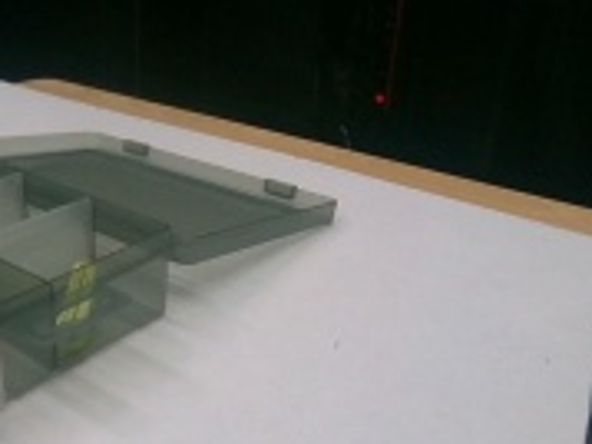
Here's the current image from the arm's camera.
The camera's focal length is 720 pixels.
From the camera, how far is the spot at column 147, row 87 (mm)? 1647 mm.
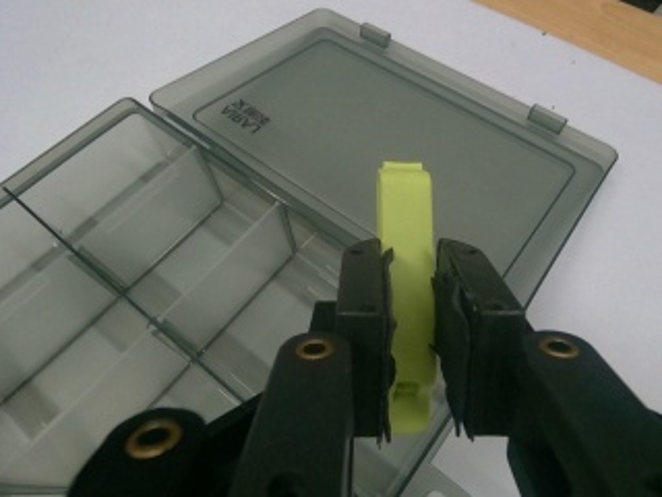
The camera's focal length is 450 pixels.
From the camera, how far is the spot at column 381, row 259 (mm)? 89 mm.
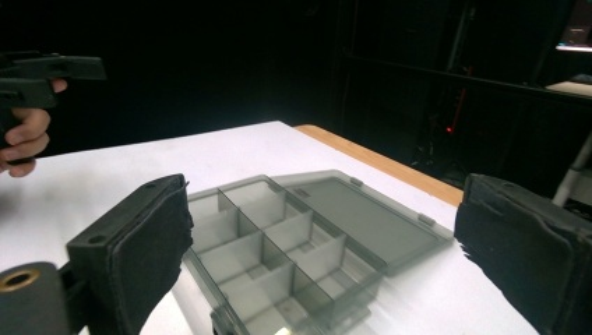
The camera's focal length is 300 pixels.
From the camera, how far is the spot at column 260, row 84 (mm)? 1161 mm.
